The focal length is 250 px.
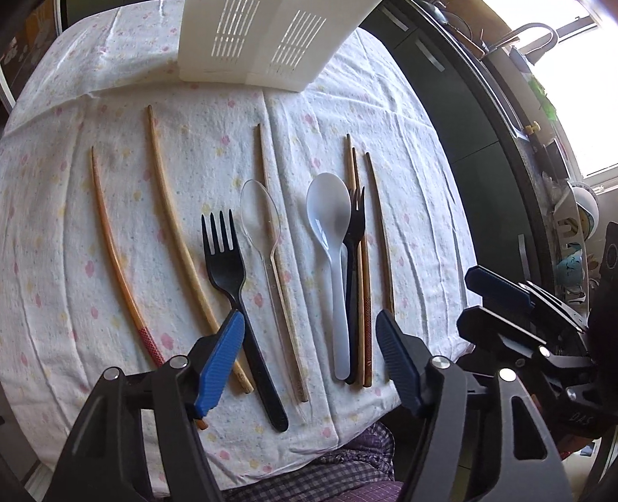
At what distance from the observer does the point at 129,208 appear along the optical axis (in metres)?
0.14

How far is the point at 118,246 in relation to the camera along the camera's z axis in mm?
130

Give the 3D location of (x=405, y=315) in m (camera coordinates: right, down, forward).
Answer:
(0.095, 0.064, 0.225)

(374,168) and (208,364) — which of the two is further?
(374,168)

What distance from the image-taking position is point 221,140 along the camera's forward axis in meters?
0.17

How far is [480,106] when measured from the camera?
1.374 ft

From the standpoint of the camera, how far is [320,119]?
0.22 m

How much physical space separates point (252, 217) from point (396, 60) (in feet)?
2.44

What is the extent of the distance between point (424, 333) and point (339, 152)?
208 mm

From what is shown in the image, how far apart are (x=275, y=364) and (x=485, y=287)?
0.16 metres

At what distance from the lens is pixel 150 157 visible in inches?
5.81

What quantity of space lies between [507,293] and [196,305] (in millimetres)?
212

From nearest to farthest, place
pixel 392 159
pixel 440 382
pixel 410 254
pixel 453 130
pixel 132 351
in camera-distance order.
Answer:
pixel 440 382 < pixel 132 351 < pixel 410 254 < pixel 392 159 < pixel 453 130

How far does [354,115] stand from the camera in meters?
0.25

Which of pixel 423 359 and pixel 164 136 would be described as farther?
pixel 164 136

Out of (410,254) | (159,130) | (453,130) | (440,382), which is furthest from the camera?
(453,130)

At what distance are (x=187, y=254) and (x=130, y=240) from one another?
0.145 feet

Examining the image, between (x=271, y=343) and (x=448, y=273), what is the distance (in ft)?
0.75

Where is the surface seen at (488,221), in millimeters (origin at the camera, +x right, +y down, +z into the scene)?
(479, -79, 525)

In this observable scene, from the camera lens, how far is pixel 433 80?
49.1cm

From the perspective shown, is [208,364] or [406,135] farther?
[406,135]

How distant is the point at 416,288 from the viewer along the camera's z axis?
23.7cm

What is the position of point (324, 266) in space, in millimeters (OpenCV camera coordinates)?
(12, 13, 196)
